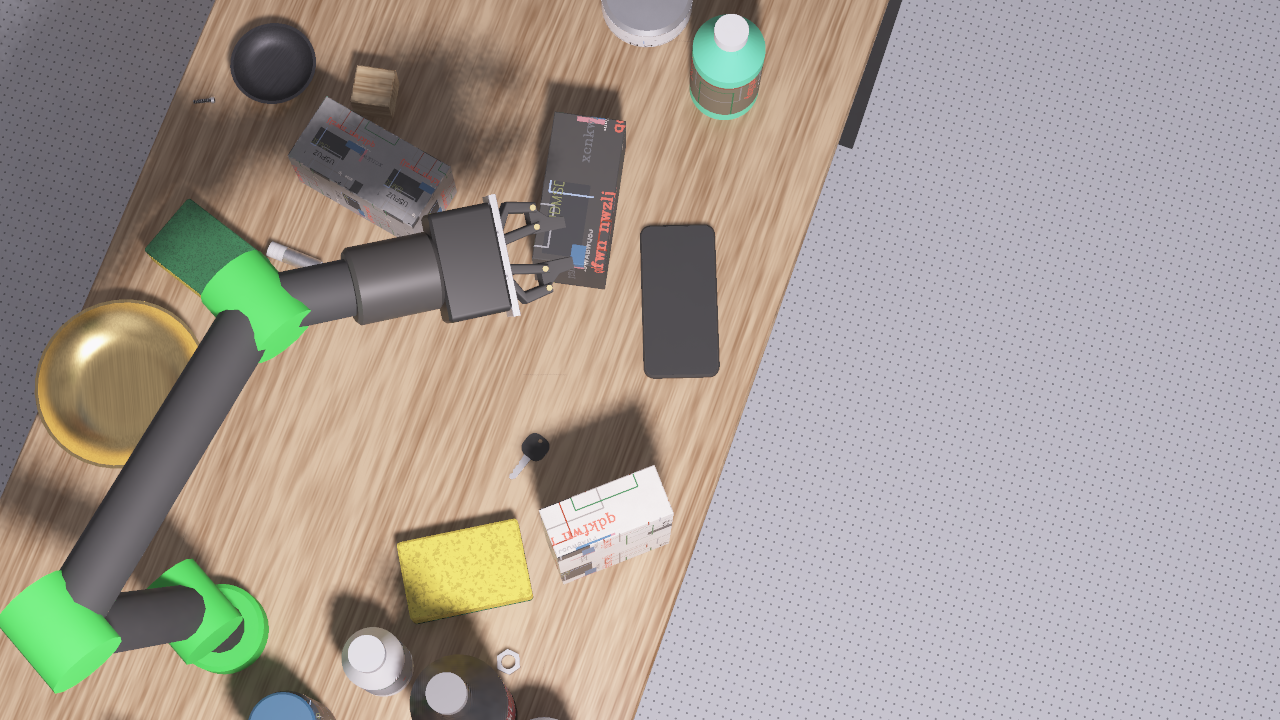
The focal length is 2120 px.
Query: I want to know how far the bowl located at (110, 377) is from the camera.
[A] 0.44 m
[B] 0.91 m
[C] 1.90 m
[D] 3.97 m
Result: [C] 1.90 m
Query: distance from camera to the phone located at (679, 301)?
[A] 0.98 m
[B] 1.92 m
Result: [B] 1.92 m
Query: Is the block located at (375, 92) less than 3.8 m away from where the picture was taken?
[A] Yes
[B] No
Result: [A] Yes
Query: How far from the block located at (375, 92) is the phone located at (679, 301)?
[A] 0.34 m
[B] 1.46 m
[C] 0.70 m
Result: [A] 0.34 m
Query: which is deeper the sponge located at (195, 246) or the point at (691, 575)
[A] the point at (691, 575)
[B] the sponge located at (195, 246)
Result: [A] the point at (691, 575)
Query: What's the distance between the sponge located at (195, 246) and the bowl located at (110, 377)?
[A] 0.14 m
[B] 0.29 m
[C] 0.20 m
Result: [A] 0.14 m
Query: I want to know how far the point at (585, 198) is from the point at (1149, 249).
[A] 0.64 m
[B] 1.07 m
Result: [B] 1.07 m
